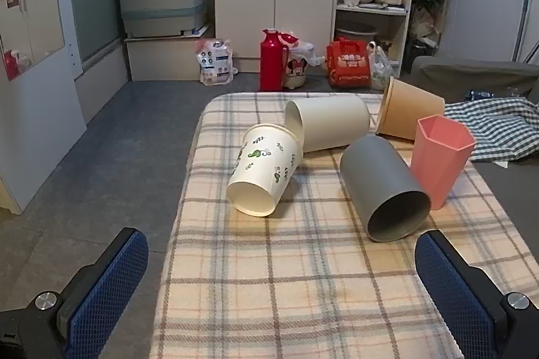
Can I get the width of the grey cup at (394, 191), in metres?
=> 0.066
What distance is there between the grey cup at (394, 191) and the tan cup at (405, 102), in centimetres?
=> 19.1
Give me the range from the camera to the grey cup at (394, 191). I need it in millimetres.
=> 282
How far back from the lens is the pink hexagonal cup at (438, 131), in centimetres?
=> 35.0
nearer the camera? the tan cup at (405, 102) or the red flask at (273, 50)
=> tan cup
